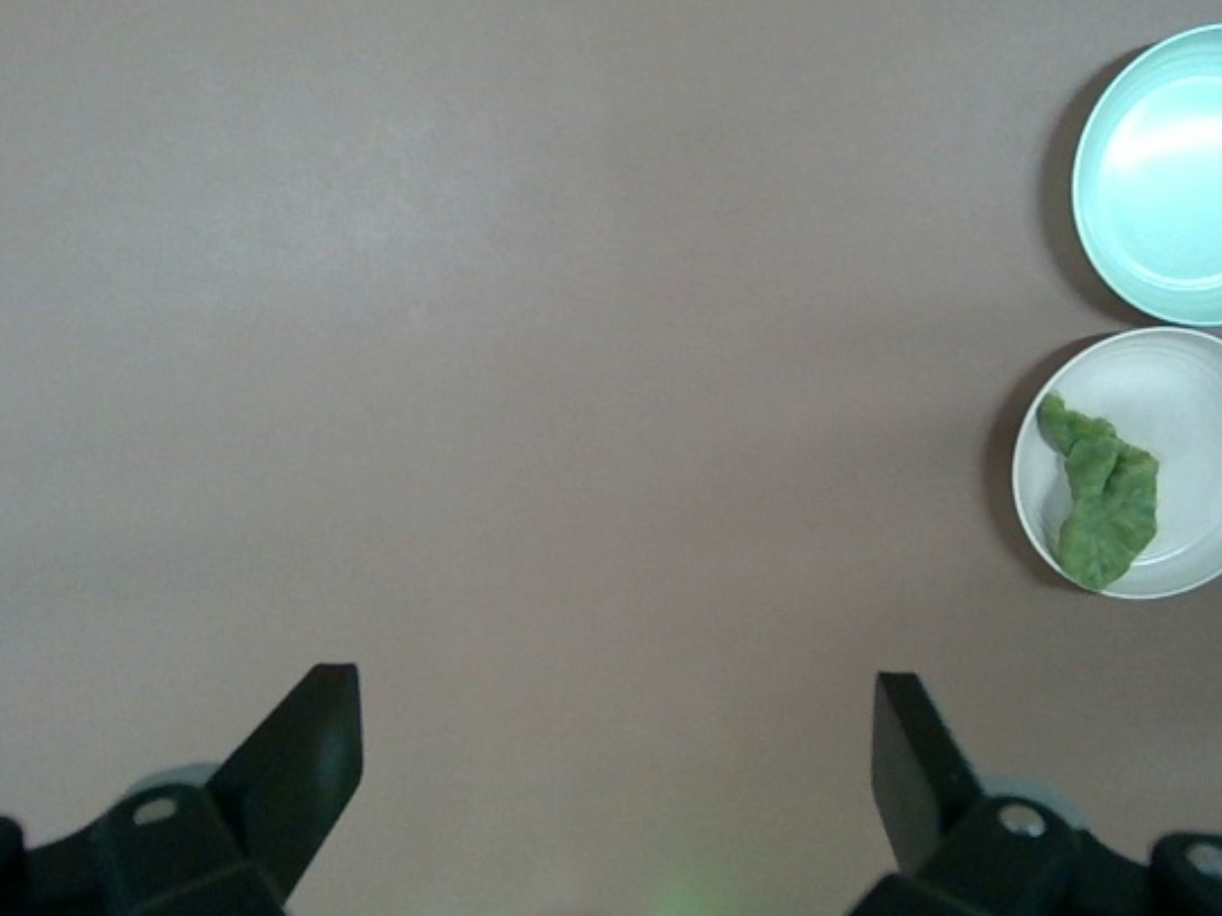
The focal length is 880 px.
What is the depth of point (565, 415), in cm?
62.7
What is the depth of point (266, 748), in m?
0.121
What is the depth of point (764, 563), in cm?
64.7
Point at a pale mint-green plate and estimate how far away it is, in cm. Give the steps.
Position in the image: (1218, 178)
Opposite edges: (1219, 25), (1219, 322)
Apparent size = 322 - 25 = 297 px
Real size ≈ 19.6 cm
Distance = focal length * real size / apparent size = 880 * 19.6 / 297 = 58.1 cm
